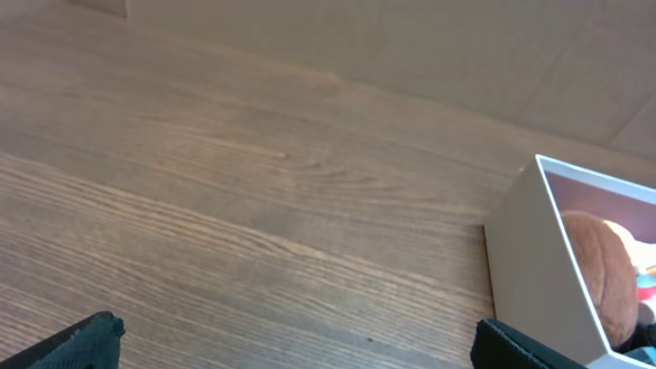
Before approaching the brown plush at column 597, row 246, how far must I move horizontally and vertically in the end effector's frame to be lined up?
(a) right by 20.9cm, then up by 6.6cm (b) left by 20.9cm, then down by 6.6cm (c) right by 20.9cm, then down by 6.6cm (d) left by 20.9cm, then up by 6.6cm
c
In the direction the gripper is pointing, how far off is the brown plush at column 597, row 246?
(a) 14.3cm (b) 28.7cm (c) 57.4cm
a
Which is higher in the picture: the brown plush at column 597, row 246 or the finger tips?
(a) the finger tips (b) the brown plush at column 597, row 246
b
